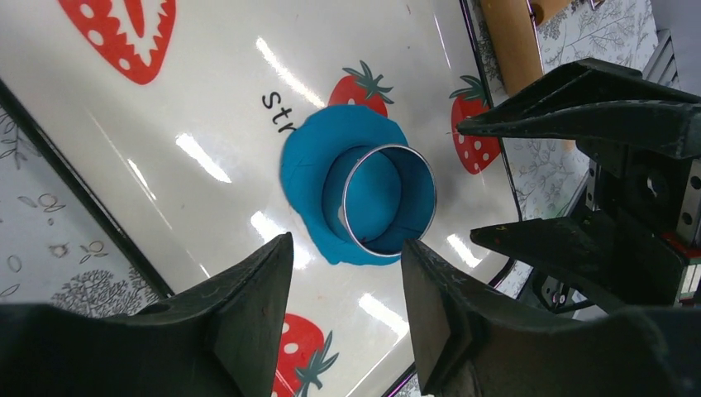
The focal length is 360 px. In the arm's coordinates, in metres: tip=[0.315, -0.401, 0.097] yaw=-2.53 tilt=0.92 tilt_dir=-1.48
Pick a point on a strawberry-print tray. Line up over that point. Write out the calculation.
Strawberry-print tray: at (169, 88)
Spot straight below the gripper: (277, 221)
Gap right in the image ≈ -0.056 m
Gap up in the image ≈ 0.071 m
Image right, in the arm's axes = (cos(yaw), sin(yaw)) = (cos(-2.53), sin(-2.53)) = (-0.819, -0.574)
Image up, in the arm's axes = (-sin(yaw), cos(yaw)) = (0.574, -0.819)
Move = gap right * image right + gap up * image up = -0.056 * (-0.819, -0.574) + 0.071 * (0.574, -0.819) = (0.087, -0.026) m
Goal = tip + move = (0.315, -0.401) + (0.087, -0.026) = (0.402, -0.427) m
Distance to move = sqrt(0.087^2 + (-0.026)^2) = 0.091 m
Lined up before moving (within 0.02 m)? 0.091 >= 0.02, so no
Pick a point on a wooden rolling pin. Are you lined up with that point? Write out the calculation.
Wooden rolling pin: at (514, 40)
Spot straight below the gripper: (277, 221)
Gap right in the image ≈ 0.191 m
Gap up in the image ≈ 0.132 m
Image right, in the arm's axes = (cos(yaw), sin(yaw)) = (cos(-2.53), sin(-2.53)) = (-0.819, -0.574)
Image up, in the arm's axes = (-sin(yaw), cos(yaw)) = (0.574, -0.819)
Move = gap right * image right + gap up * image up = 0.191 * (-0.819, -0.574) + 0.132 * (0.574, -0.819) = (-0.081, -0.218) m
Goal = tip + move = (0.315, -0.401) + (-0.081, -0.218) = (0.234, -0.619) m
Distance to move = sqrt((-0.081)^2 + (-0.218)^2) = 0.233 m
Lined up (within 0.02 m)? 0.233 >= 0.02, so no
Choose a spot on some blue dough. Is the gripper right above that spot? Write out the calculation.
Blue dough: at (344, 127)
Spot straight below the gripper: (277, 221)
Gap right in the image ≈ 0.044 m
Gap up in the image ≈ 0.057 m
Image right, in the arm's axes = (cos(yaw), sin(yaw)) = (cos(-2.53), sin(-2.53)) = (-0.819, -0.574)
Image up, in the arm's axes = (-sin(yaw), cos(yaw)) = (0.574, -0.819)
Move = gap right * image right + gap up * image up = 0.044 * (-0.819, -0.574) + 0.057 * (0.574, -0.819) = (-0.003, -0.072) m
Goal = tip + move = (0.315, -0.401) + (-0.003, -0.072) = (0.312, -0.473) m
Distance to move = sqrt((-0.003)^2 + (-0.072)^2) = 0.072 m
Lined up (within 0.02 m)? 0.072 >= 0.02, so no
